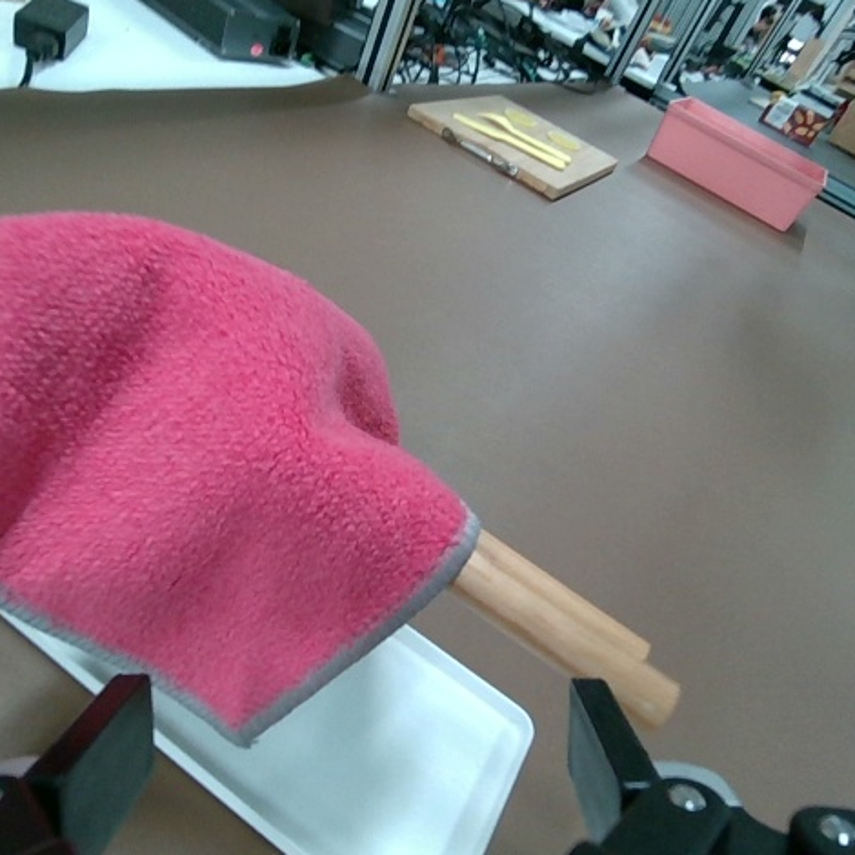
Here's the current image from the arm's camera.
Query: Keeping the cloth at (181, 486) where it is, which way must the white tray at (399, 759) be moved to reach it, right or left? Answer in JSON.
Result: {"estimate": "left"}
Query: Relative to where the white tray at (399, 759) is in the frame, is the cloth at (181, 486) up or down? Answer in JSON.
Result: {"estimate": "up"}
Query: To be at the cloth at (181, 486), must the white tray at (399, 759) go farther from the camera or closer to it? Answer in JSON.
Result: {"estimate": "closer"}
